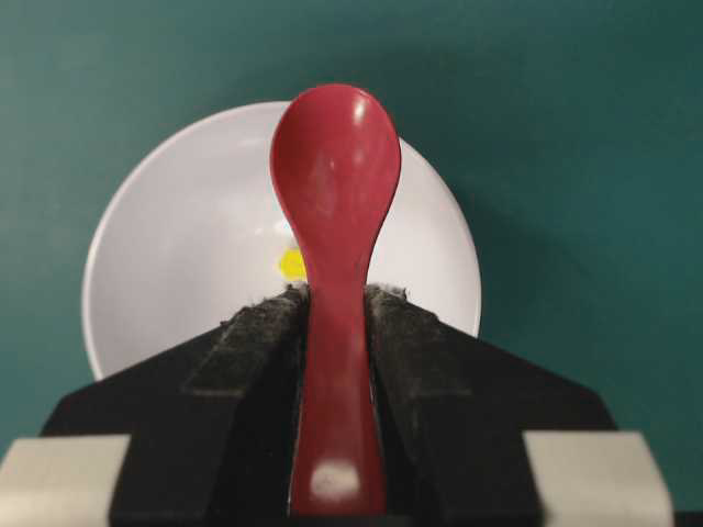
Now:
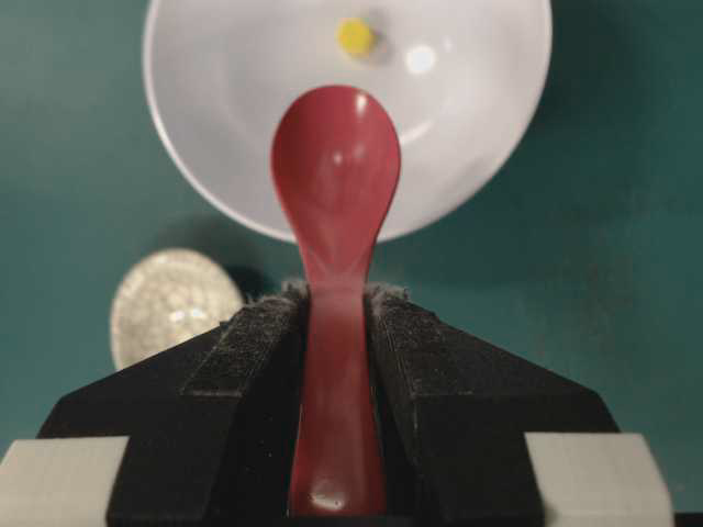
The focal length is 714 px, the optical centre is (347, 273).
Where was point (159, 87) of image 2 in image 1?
[97, 321]
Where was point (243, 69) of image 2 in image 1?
[184, 290]
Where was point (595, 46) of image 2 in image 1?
[524, 290]
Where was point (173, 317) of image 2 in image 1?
out of view
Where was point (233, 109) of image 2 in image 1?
[171, 331]
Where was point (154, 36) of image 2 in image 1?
[97, 269]
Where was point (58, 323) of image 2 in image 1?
out of view
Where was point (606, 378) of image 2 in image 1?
out of view
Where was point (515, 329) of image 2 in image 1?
out of view
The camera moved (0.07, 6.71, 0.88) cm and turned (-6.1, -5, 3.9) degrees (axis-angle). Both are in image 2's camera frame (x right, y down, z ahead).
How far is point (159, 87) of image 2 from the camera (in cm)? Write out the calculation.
In image 1: (97, 321)
Lens distortion: small
With the camera's turn undone = (97, 321) rotated by (6.1, 5, -3.9) degrees = (167, 259)
Parallax in y = 259 - 87 = 172 px
Pixels from centre = 259 - 273 = -14 px
Depth = (focal length × move down - pixels from centre × move ahead) / parallax = (714 × 6.71 - (-14) × 0.88) / 172 = (4790.94 - (-12.32)) / 172 = 4803.26 / 172 = 27.9 cm
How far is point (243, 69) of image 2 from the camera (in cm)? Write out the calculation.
In image 1: (184, 290)
Lens distortion: small
With the camera's turn undone = (184, 290) rotated by (6.1, 5, -3.9) degrees = (247, 223)
Parallax in y = 223 - 69 = 154 px
Pixels from centre = 223 - 273 = -50 px
Depth = (focal length × move down - pixels from centre × move ahead) / parallax = (714 × 6.71 - (-50) × 0.88) / 154 = (4790.94 - (-44)) / 154 = 4834.94 / 154 = 31.4 cm
